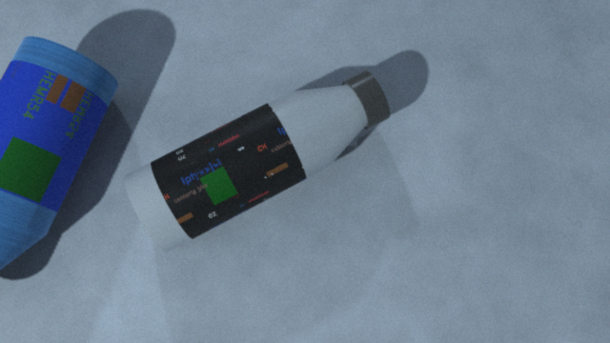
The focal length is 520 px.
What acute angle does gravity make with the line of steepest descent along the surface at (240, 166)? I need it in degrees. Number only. 70
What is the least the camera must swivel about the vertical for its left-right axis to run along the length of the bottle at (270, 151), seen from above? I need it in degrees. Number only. 28
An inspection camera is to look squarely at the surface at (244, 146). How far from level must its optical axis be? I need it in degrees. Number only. 90
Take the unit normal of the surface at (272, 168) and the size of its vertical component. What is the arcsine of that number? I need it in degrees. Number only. 49
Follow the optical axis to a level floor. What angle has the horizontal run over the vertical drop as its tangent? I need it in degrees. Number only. 16
